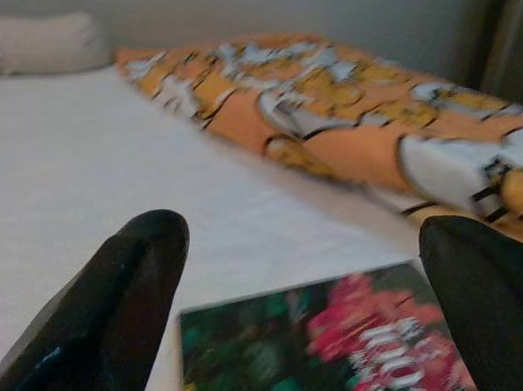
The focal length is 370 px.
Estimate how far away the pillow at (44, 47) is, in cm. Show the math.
Physical span ≈ 13.2 cm
Opposite edges: (43, 18), (45, 72)
Span in the image = √((45 − 43)² + (72 − 18)²) = 54 px
Depth = focal length × physical span ÷ span in the image = 370 × 13.2 ÷ 54 = 90.4 cm
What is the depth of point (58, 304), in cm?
6.2
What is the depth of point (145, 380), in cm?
7.6
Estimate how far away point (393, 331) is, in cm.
26.3
